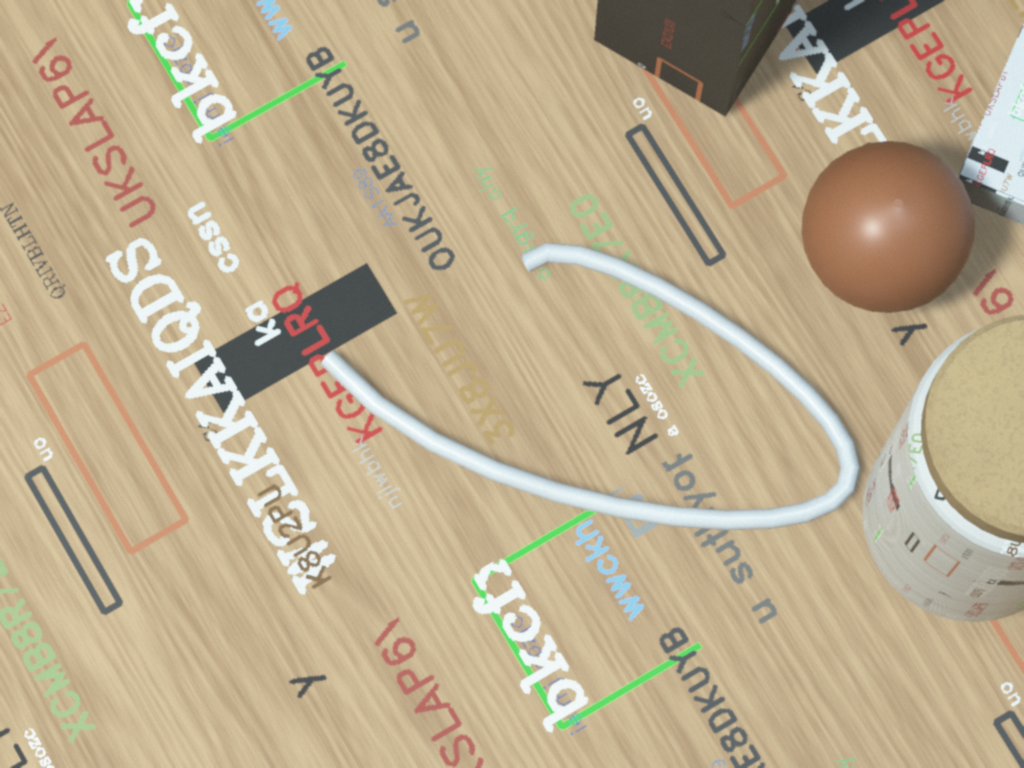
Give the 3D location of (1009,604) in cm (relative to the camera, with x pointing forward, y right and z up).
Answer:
(104.0, 15.8, -7.0)

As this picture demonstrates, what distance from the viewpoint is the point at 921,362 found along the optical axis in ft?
3.60

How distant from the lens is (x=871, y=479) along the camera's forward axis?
1061mm

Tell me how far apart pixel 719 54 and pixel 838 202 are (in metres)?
0.06

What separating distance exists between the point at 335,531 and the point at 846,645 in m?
0.17

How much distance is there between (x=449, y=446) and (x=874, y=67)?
198 millimetres

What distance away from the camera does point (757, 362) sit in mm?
1092

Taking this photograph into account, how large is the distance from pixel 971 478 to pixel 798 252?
0.612 feet

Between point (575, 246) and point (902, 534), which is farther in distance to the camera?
point (575, 246)

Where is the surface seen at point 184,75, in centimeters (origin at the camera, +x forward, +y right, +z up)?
(111.8, -11.2, 10.6)

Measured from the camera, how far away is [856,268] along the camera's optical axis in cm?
105.7

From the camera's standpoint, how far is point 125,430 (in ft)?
3.58

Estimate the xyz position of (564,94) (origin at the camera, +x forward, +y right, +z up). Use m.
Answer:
(1.118, 0.018, 0.099)

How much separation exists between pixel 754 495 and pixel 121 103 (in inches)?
9.98

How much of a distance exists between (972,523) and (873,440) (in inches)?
5.78

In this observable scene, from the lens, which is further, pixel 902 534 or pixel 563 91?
pixel 563 91

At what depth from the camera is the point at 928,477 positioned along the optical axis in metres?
0.95

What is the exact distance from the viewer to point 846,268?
3.475 ft

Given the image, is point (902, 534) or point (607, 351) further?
point (607, 351)

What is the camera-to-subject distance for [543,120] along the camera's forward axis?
3.660 ft

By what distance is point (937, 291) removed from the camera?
1068 millimetres
